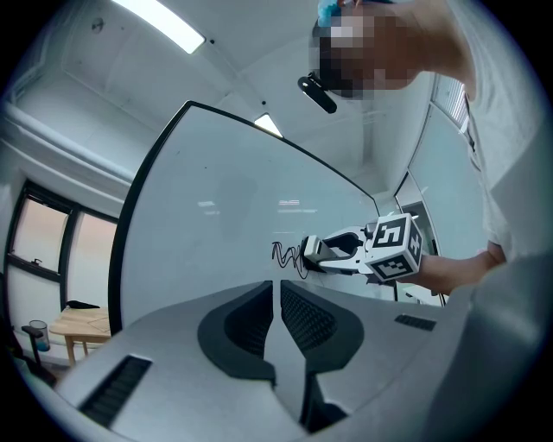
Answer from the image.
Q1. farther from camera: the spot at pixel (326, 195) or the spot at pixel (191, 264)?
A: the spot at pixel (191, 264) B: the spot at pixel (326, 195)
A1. B

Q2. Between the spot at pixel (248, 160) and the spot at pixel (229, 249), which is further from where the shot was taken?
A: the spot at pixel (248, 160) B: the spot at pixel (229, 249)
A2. A

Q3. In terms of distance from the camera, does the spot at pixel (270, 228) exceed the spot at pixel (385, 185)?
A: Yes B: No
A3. B

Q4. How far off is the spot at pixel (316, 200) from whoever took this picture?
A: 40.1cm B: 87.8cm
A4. A

